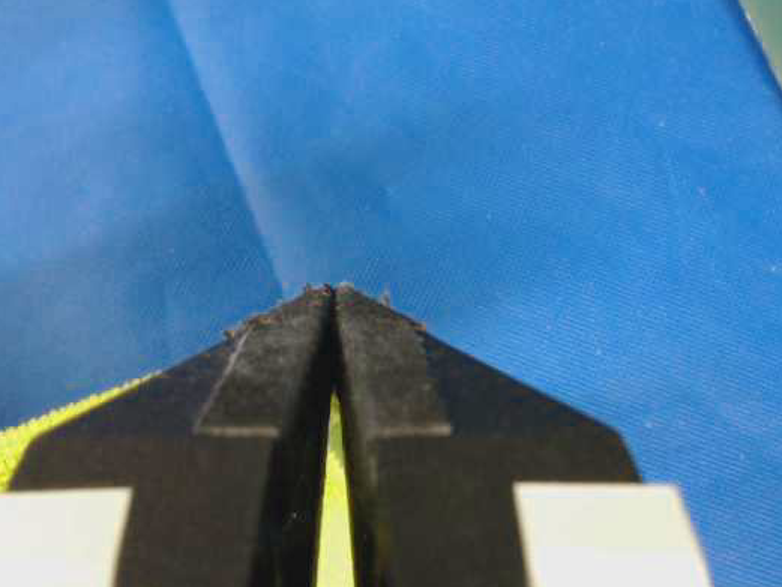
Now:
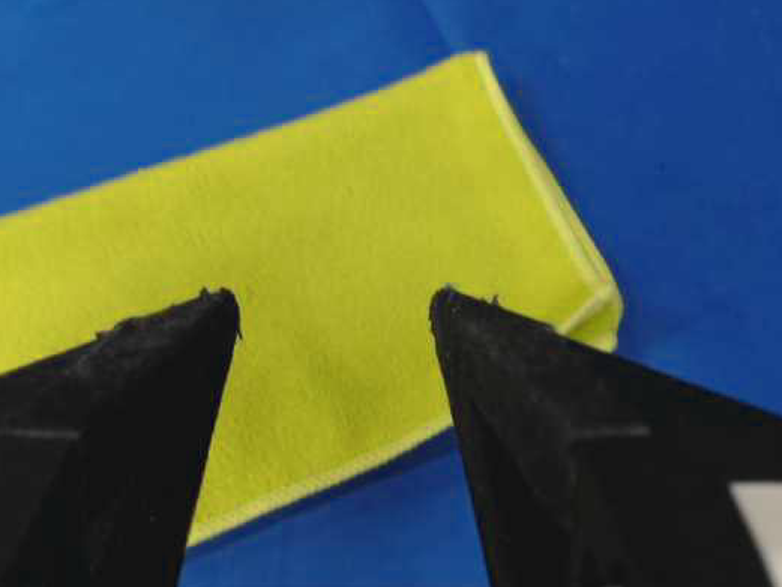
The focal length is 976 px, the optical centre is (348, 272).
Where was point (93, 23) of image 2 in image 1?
out of view
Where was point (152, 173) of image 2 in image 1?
out of view
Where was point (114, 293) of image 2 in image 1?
out of view
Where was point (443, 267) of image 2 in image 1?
hidden
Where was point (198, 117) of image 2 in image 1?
out of view
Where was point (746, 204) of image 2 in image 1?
hidden
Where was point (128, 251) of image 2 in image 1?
out of view
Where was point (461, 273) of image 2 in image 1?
hidden
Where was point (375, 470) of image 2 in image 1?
out of view
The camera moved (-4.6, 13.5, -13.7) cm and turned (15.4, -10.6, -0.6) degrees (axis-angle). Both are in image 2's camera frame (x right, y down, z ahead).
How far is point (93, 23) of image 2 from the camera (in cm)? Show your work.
Same point in image 1: out of view, so can't triangulate
Estimated depth ~ 43.9 cm
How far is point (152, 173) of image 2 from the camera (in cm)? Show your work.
Same point in image 1: out of view, so can't triangulate
Estimated depth ~ 38.2 cm
